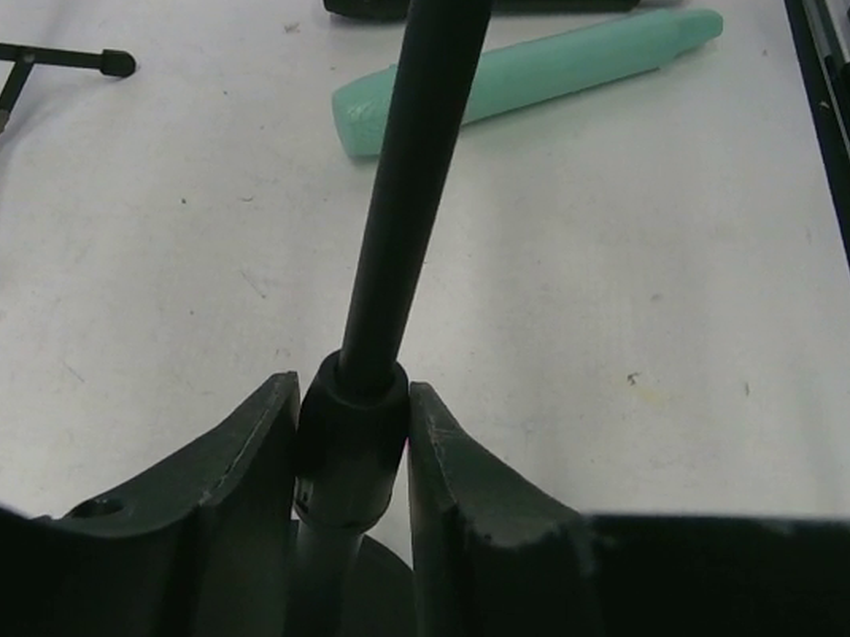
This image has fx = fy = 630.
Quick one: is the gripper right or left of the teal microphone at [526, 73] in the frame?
left
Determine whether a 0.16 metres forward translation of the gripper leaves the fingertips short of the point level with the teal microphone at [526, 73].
yes
